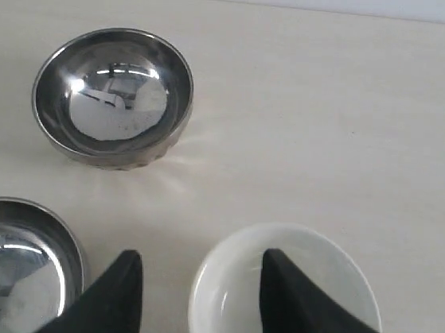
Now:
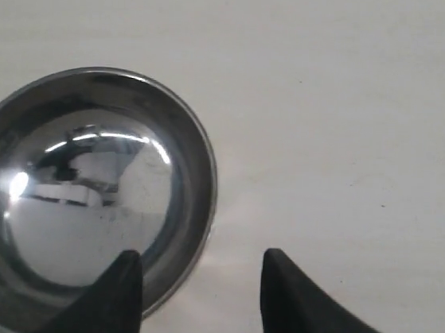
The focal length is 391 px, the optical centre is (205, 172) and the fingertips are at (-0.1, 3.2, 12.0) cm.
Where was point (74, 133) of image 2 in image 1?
[113, 67]
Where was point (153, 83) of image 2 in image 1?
[165, 43]
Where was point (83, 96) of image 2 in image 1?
[122, 45]
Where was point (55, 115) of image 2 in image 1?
[105, 52]
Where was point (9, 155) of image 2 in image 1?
[76, 68]
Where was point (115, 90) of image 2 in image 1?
[141, 44]
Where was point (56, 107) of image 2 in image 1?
[106, 48]
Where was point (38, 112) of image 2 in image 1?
[97, 47]
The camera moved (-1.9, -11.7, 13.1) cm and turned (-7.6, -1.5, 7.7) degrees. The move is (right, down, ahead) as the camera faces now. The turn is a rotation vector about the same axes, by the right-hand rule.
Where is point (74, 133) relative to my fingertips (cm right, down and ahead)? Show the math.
Match in image 1: (113, 67)
Lens distortion: small
Corrected for the turn = (113, 67) rotated by (7.6, 1.5, -7.7) degrees = (103, 23)
Disparity in y = 23 − 133 = -110 px
Pixels from centre = 23 − 172 = -149 px
Depth = (focal length × move down − pixels from centre × move ahead) / disparity = (391 × (-11.7) − (-149) × 13.1) / (-110) = (-4574.7 − (-1951.9)) / (-110) = -2622.8 / (-110) = 23.8 cm
Right of the camera = (x − centre x) × depth / focal length = (74 − 205) × 23.8 / 391 = -8.0 cm
Down from the camera = (y − centre y) × depth / focal length = (133 − 172) × 23.8 / 391 = -2.4 cm
From the fingertips = (right, down, depth) − fingertips = (-8.0, -2.4, 23.8) − (-0.1, 3.2, 12.0) = (-7.9, -5.6, 11.8) cm
Would closing now pinch that exact spot? no
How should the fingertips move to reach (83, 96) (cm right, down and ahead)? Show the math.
Match in image 1: (122, 45)
Lens distortion: small
Corrected for the turn = (122, 45) rotated by (7.6, 1.5, -7.7) degrees = (108, -2)
Disparity in y = -2 − 96 = -98 px
Pixels from centre = -2 − 172 = -174 px
Depth = (focal length × move down − pixels from centre × move ahead) / disparity = (391 × (-11.7) − (-174) × 13.1) / (-98) = (-4574.7 − (-2279.4)) / (-98) = -2295.3 / (-98) = 23.4 cm
Right of the camera = (x − centre x) × depth / focal length = (83 − 205) × 23.4 / 391 = -7.3 cm
Down from the camera = (y − centre y) × depth / focal length = (96 − 172) × 23.4 / 391 = -4.5 cm
From the fingertips = (right, down, depth) − fingertips = (-7.3, -4.5, 23.4) − (-0.1, 3.2, 12.0) = (-7.2, -7.7, 11.4) cm
Would closing now pinch that exact spot? no
